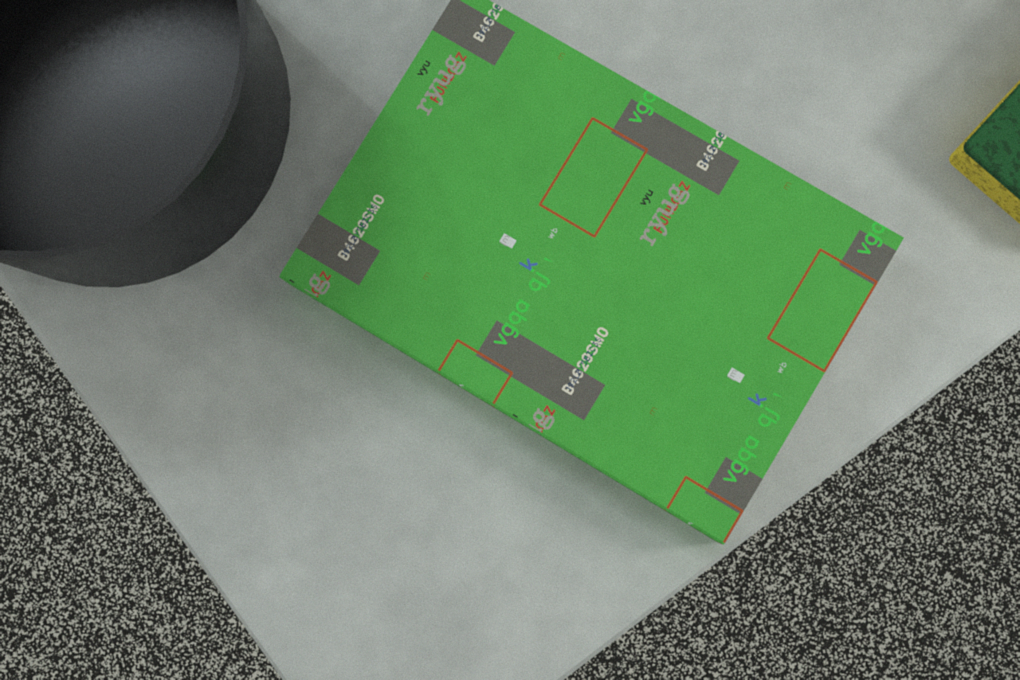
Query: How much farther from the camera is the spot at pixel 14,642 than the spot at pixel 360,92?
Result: Estimated 0.718 metres.
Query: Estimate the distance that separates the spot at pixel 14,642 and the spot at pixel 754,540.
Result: It comes to 0.735 metres.
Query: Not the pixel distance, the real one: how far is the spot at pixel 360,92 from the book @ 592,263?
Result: Roughly 0.136 metres.
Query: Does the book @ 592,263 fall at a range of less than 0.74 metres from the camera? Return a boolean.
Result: True
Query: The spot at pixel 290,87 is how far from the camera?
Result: The camera is 0.621 metres from the spot at pixel 290,87.
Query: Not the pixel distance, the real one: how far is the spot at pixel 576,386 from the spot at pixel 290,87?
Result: I'd say 0.192 metres.
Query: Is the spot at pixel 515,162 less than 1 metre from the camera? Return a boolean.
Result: True
